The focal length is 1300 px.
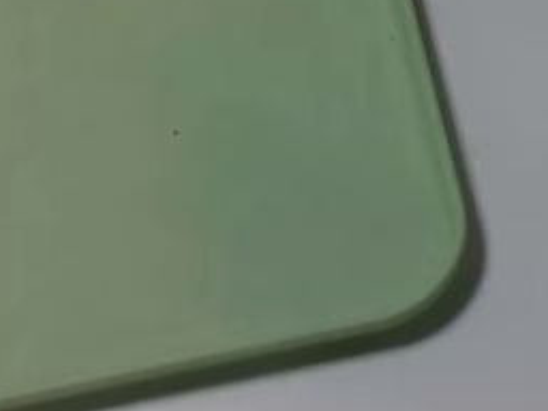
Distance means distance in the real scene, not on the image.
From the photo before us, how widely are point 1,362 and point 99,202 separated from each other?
0.06m

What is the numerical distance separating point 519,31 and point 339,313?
12.1 centimetres

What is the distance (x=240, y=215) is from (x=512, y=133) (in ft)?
0.30

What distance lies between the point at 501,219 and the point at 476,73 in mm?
56

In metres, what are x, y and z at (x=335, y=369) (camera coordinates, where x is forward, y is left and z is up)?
(0.380, -0.018, -0.047)

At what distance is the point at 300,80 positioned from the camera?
0.43 metres

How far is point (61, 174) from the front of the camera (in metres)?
0.42

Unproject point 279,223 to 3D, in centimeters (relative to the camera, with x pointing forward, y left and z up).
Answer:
(40.5, -0.2, -0.6)

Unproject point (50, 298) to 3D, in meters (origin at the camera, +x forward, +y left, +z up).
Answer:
(0.402, 0.066, -0.027)

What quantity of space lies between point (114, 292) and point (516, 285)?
0.395 ft

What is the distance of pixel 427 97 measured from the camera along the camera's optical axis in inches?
16.55

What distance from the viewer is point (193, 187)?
16.37 inches

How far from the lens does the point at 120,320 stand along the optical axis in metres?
0.40

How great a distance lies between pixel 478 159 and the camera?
409mm

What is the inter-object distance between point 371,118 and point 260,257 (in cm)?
6.0

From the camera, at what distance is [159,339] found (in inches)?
15.37

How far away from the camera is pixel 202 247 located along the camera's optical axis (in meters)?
0.40

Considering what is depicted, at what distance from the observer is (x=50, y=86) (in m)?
0.44
